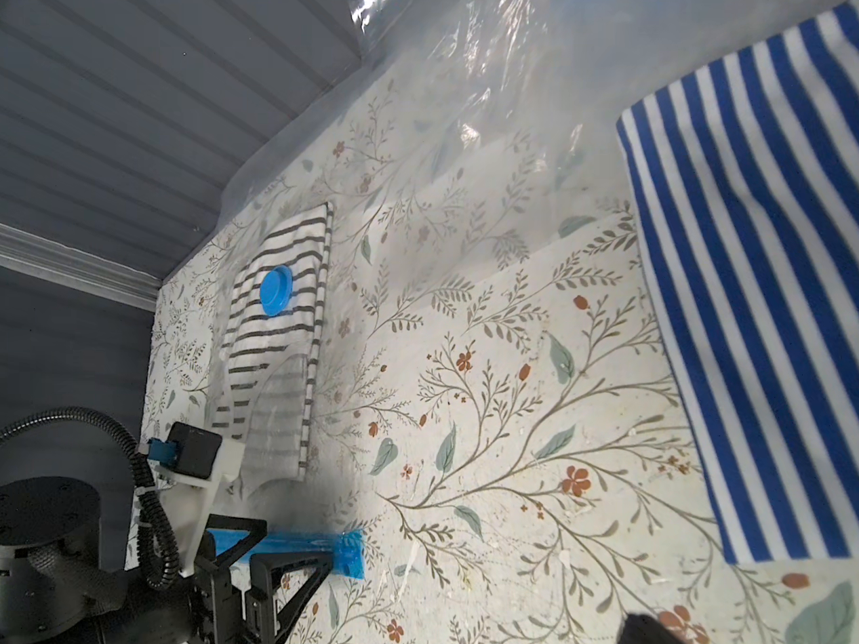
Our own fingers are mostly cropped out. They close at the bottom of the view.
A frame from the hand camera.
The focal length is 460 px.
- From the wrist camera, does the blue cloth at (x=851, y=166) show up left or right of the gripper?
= right
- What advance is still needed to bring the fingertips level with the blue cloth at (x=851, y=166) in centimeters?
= 10.0
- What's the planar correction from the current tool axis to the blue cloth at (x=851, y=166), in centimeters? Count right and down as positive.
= (14.6, -8.0)
